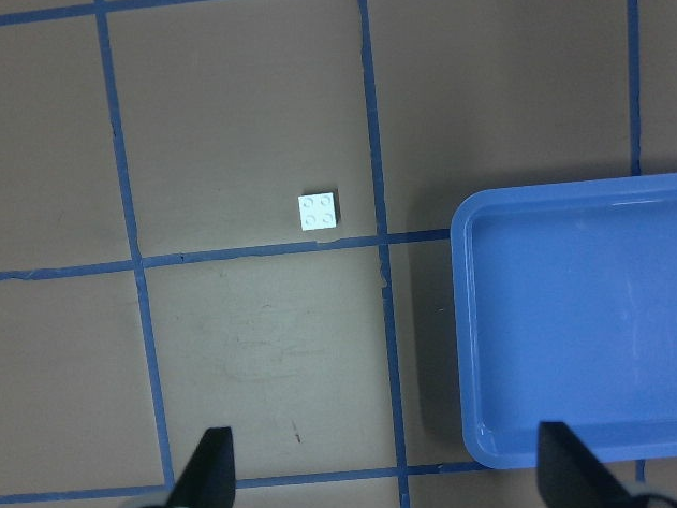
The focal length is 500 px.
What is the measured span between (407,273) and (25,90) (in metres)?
0.400

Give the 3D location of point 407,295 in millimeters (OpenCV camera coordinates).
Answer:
(67, 41, 482)

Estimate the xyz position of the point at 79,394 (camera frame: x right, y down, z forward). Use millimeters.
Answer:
(-262, 143, 505)

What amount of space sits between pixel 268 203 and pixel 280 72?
0.121 m

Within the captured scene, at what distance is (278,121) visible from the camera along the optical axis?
0.466 m

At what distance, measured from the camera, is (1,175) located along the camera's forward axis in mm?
480

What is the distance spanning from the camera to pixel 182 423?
50.5 cm

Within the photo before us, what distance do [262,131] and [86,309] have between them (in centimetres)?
24.8

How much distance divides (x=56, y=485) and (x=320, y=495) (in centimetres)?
27.6

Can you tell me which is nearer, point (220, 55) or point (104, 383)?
point (220, 55)

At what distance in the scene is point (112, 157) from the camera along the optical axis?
0.475 m

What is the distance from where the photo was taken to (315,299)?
48.5 centimetres

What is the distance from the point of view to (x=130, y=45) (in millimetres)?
462

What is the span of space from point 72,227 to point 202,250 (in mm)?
128

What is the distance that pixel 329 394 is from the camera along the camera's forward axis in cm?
49.6

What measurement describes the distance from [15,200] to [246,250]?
0.749ft

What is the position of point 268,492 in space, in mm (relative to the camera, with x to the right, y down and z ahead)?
(-72, 245, 511)

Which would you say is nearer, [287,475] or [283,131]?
[283,131]

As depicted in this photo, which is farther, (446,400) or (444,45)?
(446,400)

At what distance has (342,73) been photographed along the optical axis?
45.8 cm

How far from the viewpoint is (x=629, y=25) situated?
1.460ft
